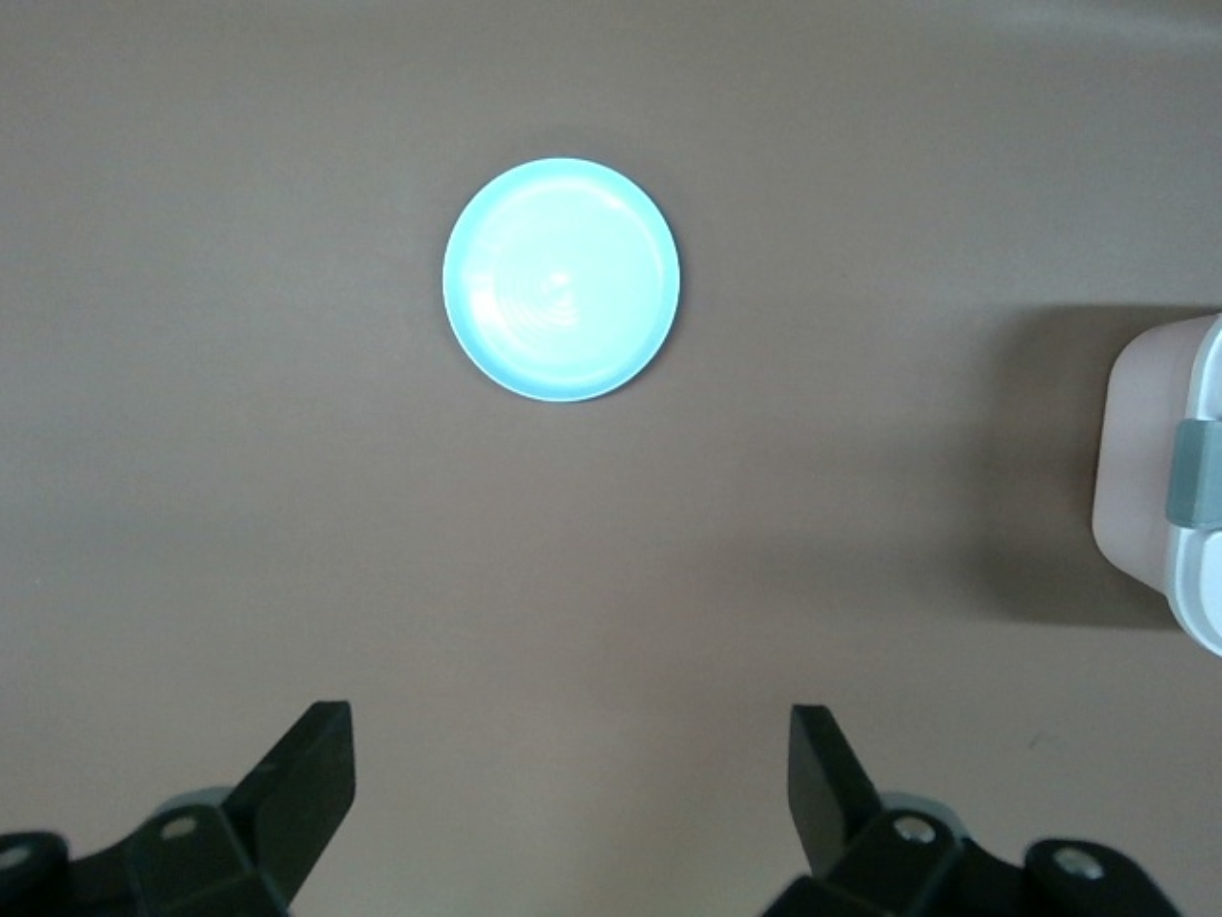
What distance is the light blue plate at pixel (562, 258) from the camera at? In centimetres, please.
58.4 centimetres.
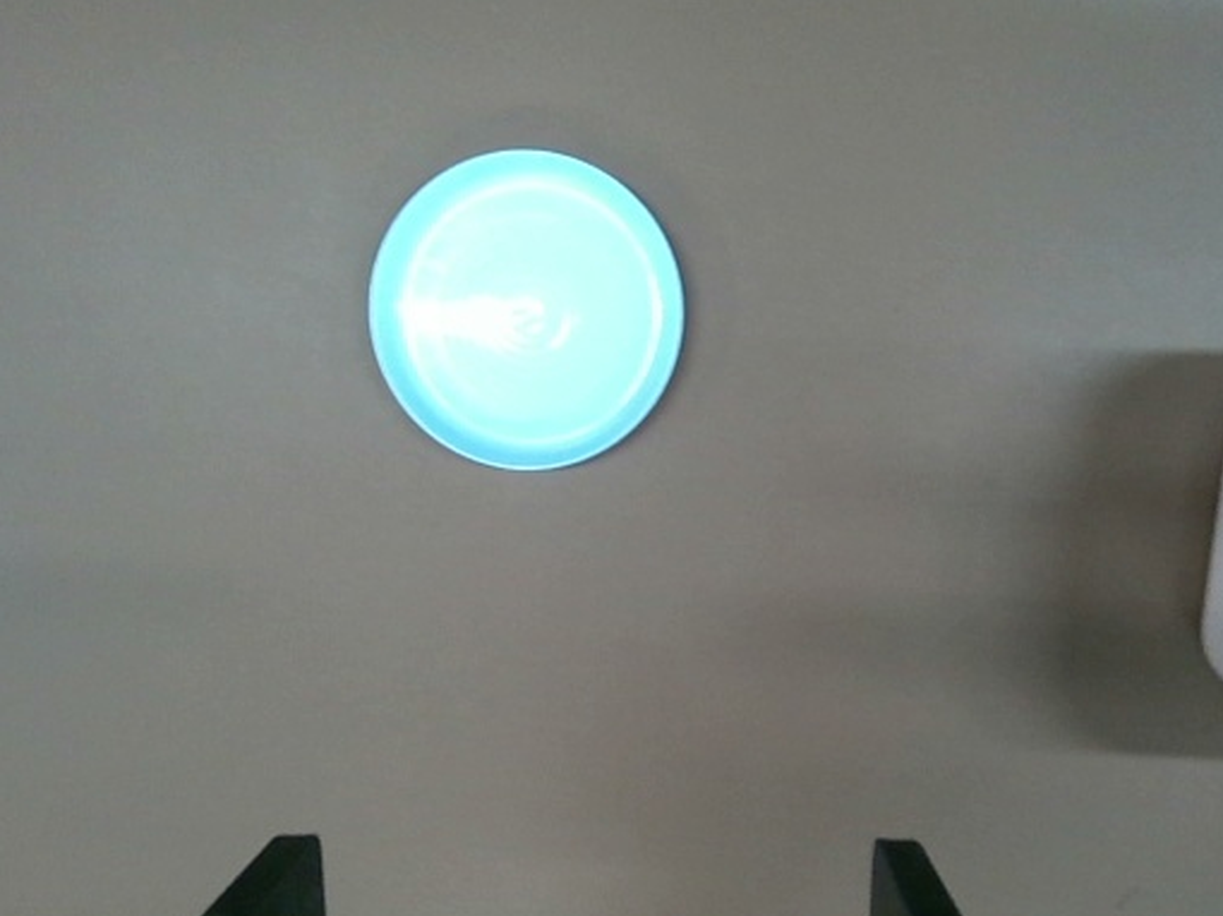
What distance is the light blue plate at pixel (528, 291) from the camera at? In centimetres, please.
55.9 centimetres.
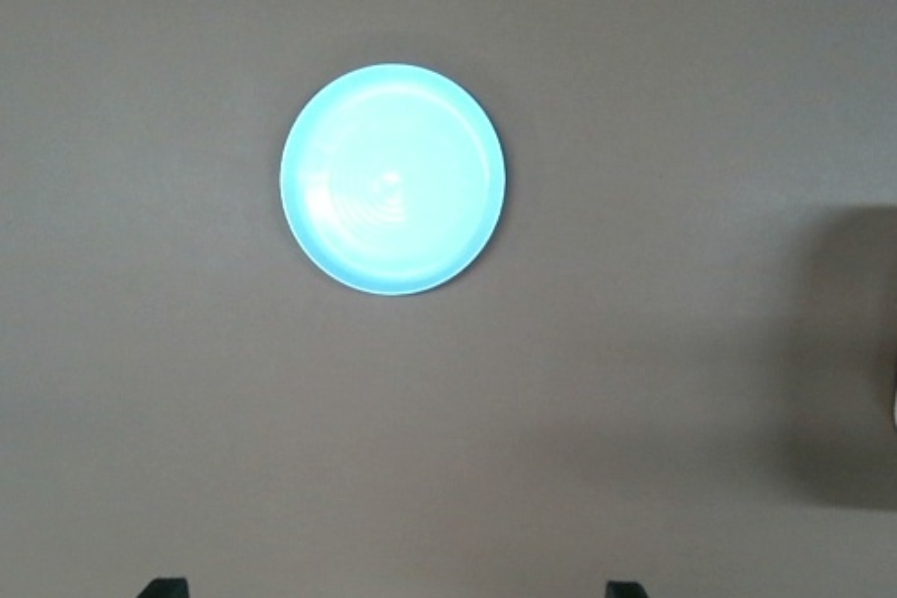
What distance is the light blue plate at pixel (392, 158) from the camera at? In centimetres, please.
58.4 centimetres.
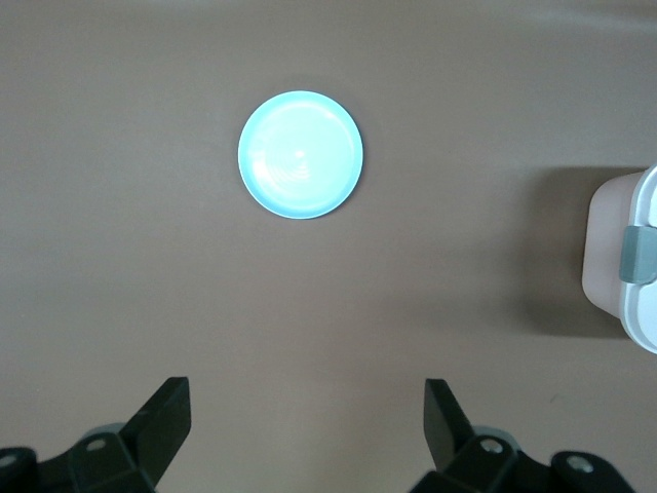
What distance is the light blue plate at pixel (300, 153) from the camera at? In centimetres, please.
59.8 centimetres.
